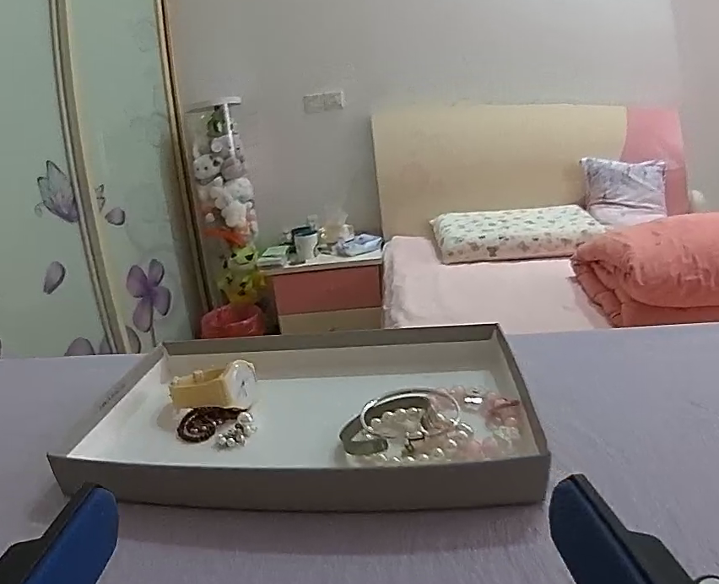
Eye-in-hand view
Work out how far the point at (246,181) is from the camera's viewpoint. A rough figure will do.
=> around 220 cm
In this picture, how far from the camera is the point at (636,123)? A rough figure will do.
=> around 209 cm
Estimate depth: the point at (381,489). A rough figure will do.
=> around 27 cm
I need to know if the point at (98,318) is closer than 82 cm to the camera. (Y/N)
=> N
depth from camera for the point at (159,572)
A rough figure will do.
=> around 24 cm
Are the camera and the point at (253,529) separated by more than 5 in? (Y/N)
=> Y
